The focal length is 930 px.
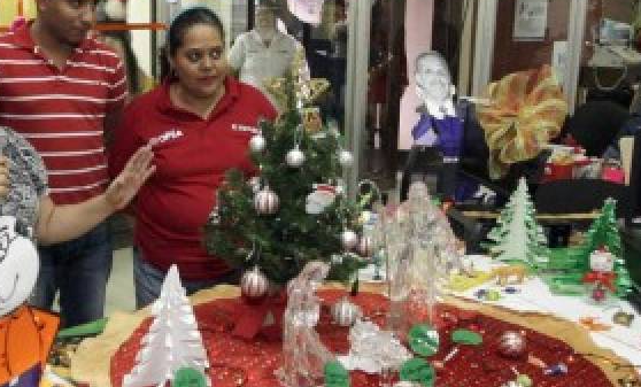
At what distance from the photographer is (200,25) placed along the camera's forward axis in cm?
240

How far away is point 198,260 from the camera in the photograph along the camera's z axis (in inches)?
94.8

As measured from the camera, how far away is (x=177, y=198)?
7.79 feet

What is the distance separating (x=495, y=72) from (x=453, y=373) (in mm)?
5323

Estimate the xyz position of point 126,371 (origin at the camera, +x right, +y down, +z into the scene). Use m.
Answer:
(-0.38, 0.35, 1.79)

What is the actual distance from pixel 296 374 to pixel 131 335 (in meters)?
0.42

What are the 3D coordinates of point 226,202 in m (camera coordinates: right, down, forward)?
(-0.20, 0.02, 1.96)

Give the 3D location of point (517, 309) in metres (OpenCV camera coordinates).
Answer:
(0.50, 0.30, 2.40)

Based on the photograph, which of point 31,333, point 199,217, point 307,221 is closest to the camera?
point 31,333

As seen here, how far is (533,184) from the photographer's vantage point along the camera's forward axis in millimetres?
3475

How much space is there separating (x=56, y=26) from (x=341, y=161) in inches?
40.3

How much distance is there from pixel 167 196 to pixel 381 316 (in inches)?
25.1

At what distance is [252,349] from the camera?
198 cm

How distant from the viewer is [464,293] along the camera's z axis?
2537 mm

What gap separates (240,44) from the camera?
15.1 ft

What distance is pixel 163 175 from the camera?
241 centimetres

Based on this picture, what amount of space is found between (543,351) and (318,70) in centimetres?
367

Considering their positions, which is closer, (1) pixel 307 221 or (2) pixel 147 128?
(1) pixel 307 221

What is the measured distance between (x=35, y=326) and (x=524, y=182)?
1.72 m

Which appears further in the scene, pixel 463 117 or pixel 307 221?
pixel 463 117

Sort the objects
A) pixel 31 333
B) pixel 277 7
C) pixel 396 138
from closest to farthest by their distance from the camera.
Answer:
pixel 31 333
pixel 277 7
pixel 396 138

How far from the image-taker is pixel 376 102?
5.97 metres

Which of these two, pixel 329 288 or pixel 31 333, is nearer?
pixel 31 333
